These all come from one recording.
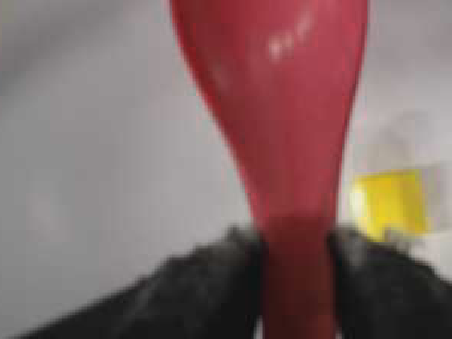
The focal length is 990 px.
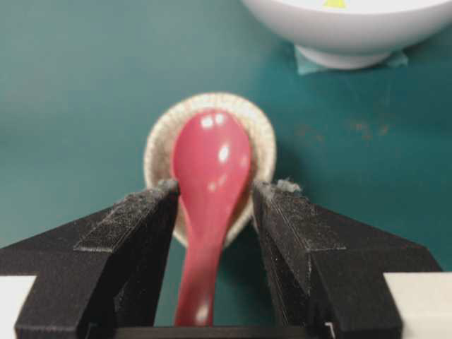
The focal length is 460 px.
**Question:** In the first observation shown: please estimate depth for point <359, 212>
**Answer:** Approx. 23 centimetres

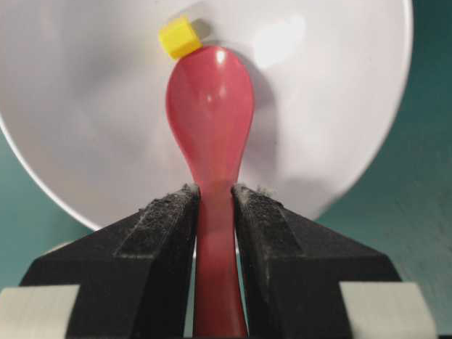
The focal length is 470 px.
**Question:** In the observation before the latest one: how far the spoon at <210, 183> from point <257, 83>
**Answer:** Approx. 10 centimetres

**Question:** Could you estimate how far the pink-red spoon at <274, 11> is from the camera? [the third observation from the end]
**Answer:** Approx. 17 centimetres

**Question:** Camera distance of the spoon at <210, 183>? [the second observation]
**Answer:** Approx. 22 centimetres

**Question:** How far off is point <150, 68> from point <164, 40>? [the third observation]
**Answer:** Approx. 3 centimetres

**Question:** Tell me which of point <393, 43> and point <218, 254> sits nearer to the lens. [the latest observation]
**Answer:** Point <218, 254>

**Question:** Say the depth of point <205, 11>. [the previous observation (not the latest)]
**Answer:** Approx. 35 centimetres

